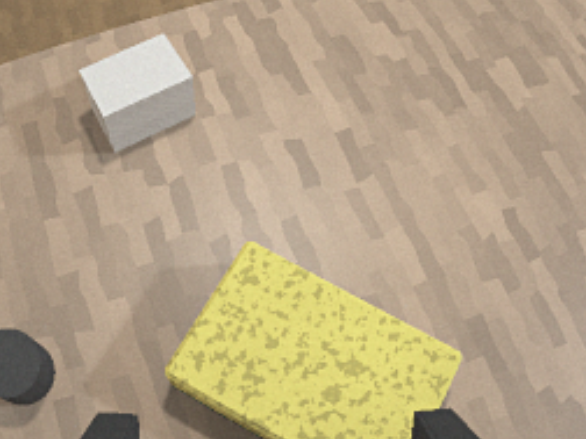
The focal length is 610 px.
As the crow flies, the block seen at (140,91) to the cap seen at (15,368) is 13.7 cm.
As the crow flies, the sponge seen at (312,370) to the surface at (233,114) is 14.2 cm.
As the crow flies, the surface at (73,430) to the surface at (445,198) is 20.7 cm.
As the crow flies, the surface at (538,412) to the surface at (349,414) is 9.9 cm.
As the crow flies, the surface at (22,103) to the surface at (177,117) is 8.9 cm.
The distance from the camera to the block seen at (140,91) is 27.5 cm.
